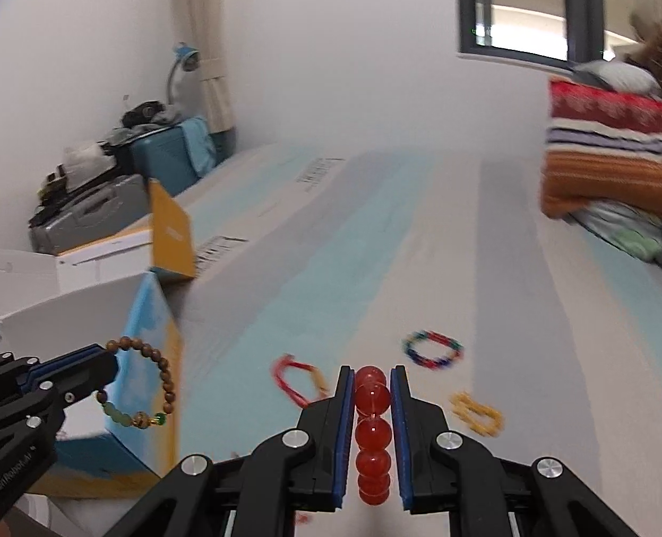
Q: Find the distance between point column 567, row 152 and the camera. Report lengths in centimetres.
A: approximately 62.0 cm
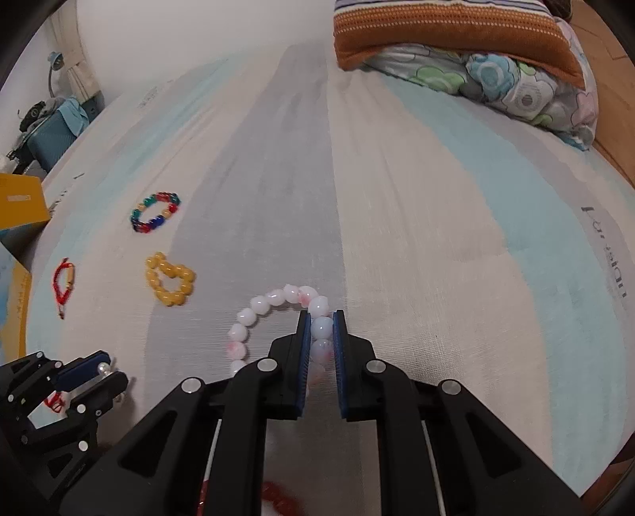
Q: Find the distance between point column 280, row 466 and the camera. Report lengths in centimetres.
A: approximately 9.8 cm
